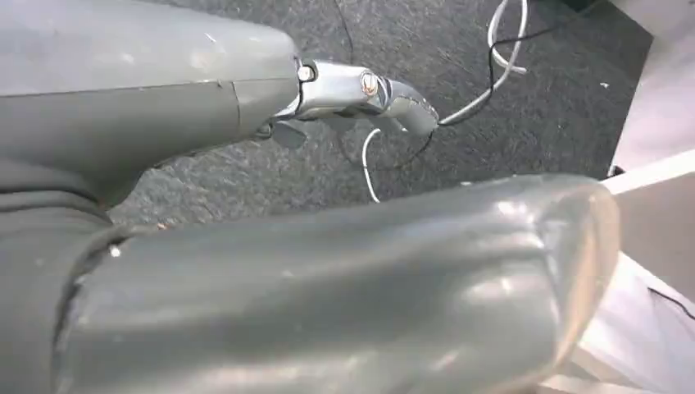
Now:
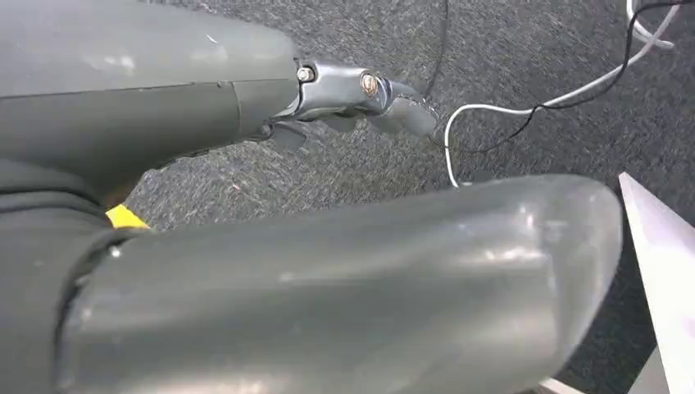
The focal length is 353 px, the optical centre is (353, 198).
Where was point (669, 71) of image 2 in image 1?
[535, 90]
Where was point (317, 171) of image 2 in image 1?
[245, 202]
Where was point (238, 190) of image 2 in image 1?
[163, 228]
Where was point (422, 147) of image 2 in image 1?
[344, 169]
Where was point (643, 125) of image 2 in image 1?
[523, 135]
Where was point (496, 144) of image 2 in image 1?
[408, 160]
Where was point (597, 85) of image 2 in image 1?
[484, 104]
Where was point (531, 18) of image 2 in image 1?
[424, 51]
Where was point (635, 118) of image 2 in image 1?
[516, 130]
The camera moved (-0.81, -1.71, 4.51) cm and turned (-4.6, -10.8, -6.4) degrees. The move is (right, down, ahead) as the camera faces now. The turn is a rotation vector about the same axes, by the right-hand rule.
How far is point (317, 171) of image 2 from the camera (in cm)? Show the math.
Match in image 1: (245, 202)
Lens distortion: small
Corrected for the turn = (245, 202) rotated by (4.6, 10.8, 6.4) degrees = (316, 166)
Disparity in y = 166 - 171 = -5 px, too small to triangulate
Depth ≈ 77.8 cm
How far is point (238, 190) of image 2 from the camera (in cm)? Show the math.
Match in image 1: (163, 228)
Lens distortion: small
Corrected for the turn = (163, 228) rotated by (4.6, 10.8, 6.4) degrees = (241, 182)
Disparity in y = 182 - 190 = -8 px, too small to triangulate
Depth ≈ 75.9 cm
